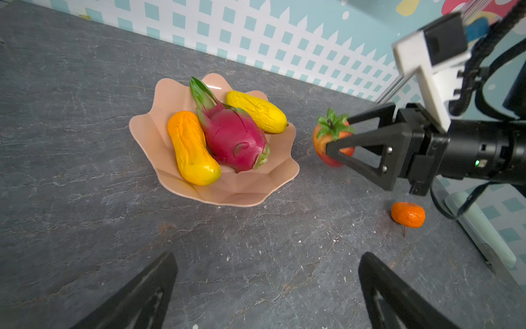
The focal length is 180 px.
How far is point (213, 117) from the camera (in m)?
0.275
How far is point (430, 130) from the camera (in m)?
0.176
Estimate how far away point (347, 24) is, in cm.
57.0
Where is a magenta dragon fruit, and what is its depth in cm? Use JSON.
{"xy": [236, 141], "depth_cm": 26.4}
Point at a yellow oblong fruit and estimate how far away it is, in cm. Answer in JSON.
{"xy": [269, 118], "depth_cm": 32.4}
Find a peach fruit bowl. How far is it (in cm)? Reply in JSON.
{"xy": [243, 189], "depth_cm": 28.3}
